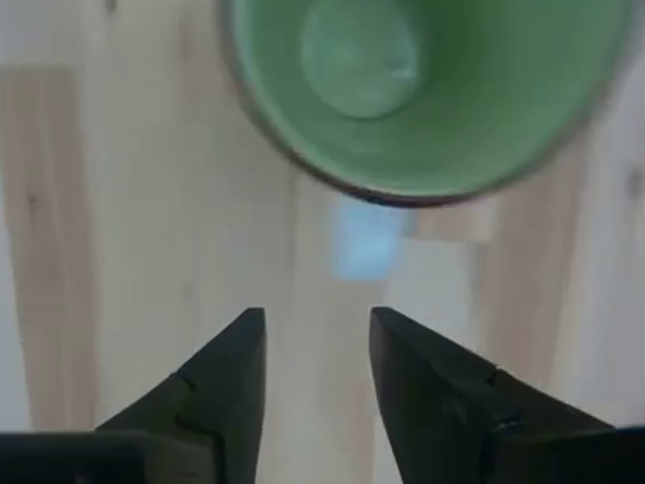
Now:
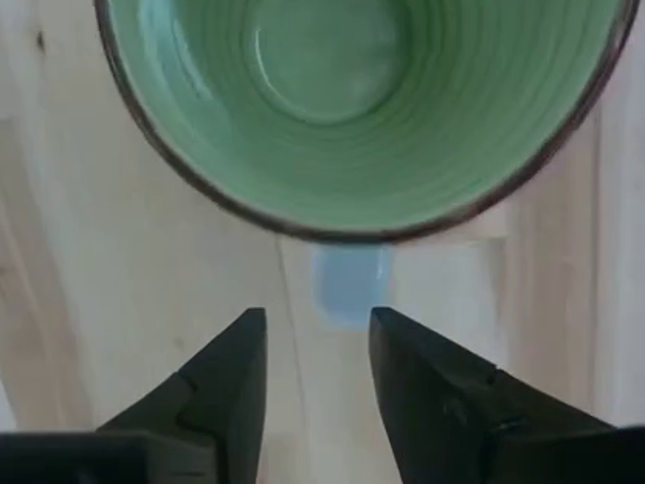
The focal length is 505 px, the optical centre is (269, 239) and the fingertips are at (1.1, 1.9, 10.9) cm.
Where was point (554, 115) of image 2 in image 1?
[552, 129]
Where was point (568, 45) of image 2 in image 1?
[569, 74]
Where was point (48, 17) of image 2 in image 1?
out of view
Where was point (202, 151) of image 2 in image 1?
[275, 116]
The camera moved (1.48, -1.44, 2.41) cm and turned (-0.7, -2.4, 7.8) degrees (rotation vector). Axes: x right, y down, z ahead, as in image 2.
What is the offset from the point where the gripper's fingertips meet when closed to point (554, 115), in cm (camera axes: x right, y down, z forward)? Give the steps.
Match in image 1: (552, 129)
Lens distortion: small
Without the rotation = (552, 129) rotated by (0.7, 2.4, -7.8) degrees = (563, 80)
Parallax in y = 80 - 115 = -35 px
Pixels from centre = 80 - 239 = -159 px
Depth = (focal length * move down - pixels from centre * move ahead) / parallax = (505 * (-1.44) - (-159) * 2.41) / (-35) = (-727.2 - (-383.19)) / (-35) = -344.01 / (-35) = 9.8 cm
Right of the camera = (x - centre x) * depth / focal length = (554 - 269) * 9.8 / 505 = 5.5 cm
Down from the camera = (y - centre y) * depth / focal length = (115 - 239) * 9.8 / 505 = -2.4 cm
Offset = (right, down, depth) - fingertips = (5.5, -2.4, 9.8) - (1.1, 1.9, 10.9) = (4.4, -4.3, -1.1) cm
Would the fingertips close on that exact spot? no
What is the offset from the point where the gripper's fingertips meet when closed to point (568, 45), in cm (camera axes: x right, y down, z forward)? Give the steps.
Match in image 1: (569, 74)
Lens distortion: small
Without the rotation = (569, 74) rotated by (0.7, 2.4, -7.8) degrees = (573, 21)
Parallax in y = 21 - 45 = -24 px
Pixels from centre = 21 - 239 = -218 px
Depth = (focal length * move down - pixels from centre * move ahead) / parallax = (505 * (-1.44) - (-218) * 2.41) / (-24) = (-727.2 - (-525.38)) / (-24) = -201.82 / (-24) = 8.4 cm
Right of the camera = (x - centre x) * depth / focal length = (568 - 269) * 8.4 / 505 = 5.0 cm
Down from the camera = (y - centre y) * depth / focal length = (45 - 239) * 8.4 / 505 = -3.2 cm
Offset = (right, down, depth) - fingertips = (5.0, -3.2, 8.4) - (1.1, 1.9, 10.9) = (3.9, -5.1, -2.5) cm
Would the fingertips close on that exact spot? no
